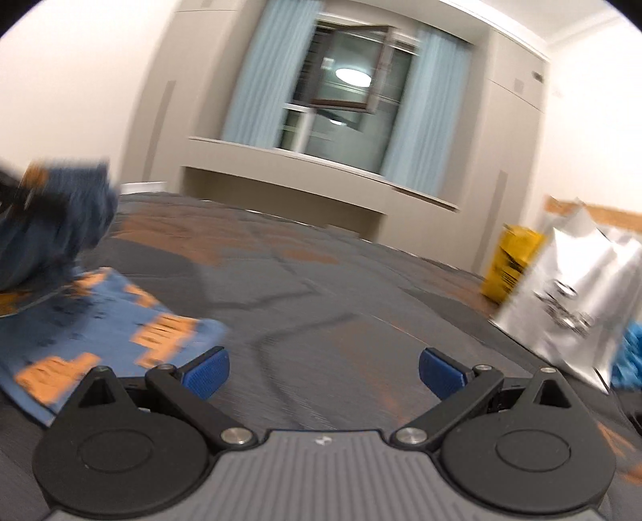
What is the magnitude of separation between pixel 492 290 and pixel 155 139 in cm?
211.4

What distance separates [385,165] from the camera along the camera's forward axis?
7.100 ft

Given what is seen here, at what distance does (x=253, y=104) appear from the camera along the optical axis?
1996mm

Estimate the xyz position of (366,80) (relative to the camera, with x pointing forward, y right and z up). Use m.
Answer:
(2.225, 0.366, 1.759)

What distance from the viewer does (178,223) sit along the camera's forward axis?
2.402 ft

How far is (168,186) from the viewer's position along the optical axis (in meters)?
1.734

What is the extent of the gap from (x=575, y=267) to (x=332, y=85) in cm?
249.9

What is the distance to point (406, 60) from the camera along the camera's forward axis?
2.198 meters

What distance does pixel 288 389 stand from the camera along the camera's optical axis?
241mm

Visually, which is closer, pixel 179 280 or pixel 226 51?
pixel 179 280

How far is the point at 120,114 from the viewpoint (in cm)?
144.6

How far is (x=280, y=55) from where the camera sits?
1.880 metres

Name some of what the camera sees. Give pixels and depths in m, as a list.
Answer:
- silver bag (578, 293): 0.413 m
- yellow bag (510, 261): 0.714 m
- pants (104, 325): 0.216 m

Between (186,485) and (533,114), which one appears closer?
(186,485)

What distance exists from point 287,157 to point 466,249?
131.6 centimetres

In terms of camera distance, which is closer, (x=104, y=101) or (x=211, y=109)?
(x=104, y=101)

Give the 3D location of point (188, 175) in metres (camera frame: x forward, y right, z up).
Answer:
(1.811, -0.942, 0.703)

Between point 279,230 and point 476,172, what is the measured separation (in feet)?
4.847
